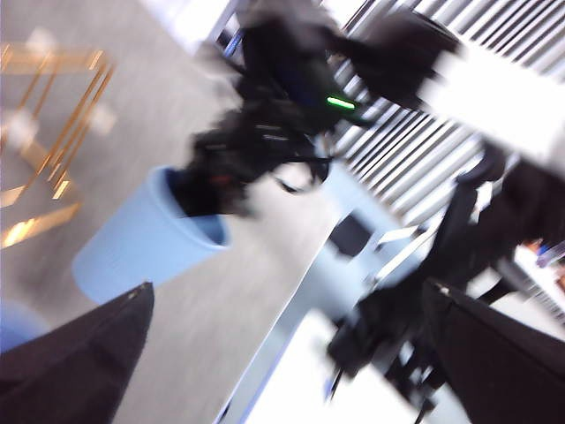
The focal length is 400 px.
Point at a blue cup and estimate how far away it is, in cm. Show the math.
Location: (150, 242)
Edge pixels: (112, 217), (175, 275)
Span in pixels = √((175 − 112)² + (275 − 217)²) = 86 px
Physical span ≈ 7.6 cm
Depth = focal length × physical span ÷ span in pixels = 400 × 7.6 ÷ 86 = 35.3 cm
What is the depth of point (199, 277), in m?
0.539
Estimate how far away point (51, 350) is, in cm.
8.7
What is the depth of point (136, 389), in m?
0.396
